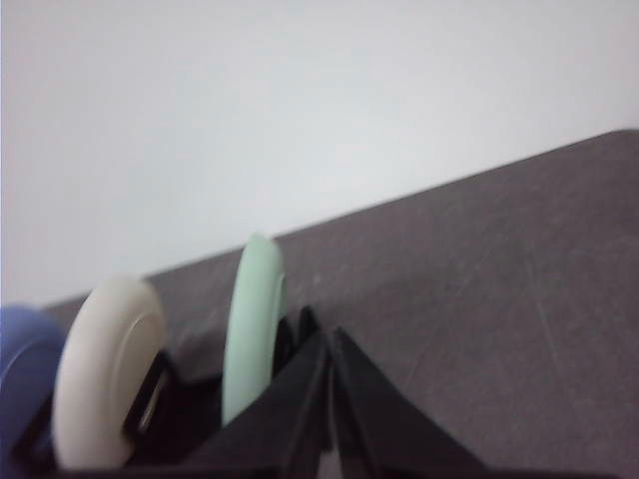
Determine whether point [463, 115] or point [394, 420] is closer to the camera.
Point [394, 420]
Now determine: point [596, 133] or point [253, 261], which is farther from the camera?
Point [596, 133]
Find the depth of point [380, 134]. Roughly is fine.
About 75 cm
Could you tell me how far apart point [247, 129] and point [509, 191] really are? Roughly is fine.
About 43 cm
distance from point [596, 133] to point [463, 115]? Roughly is fine.
About 22 cm
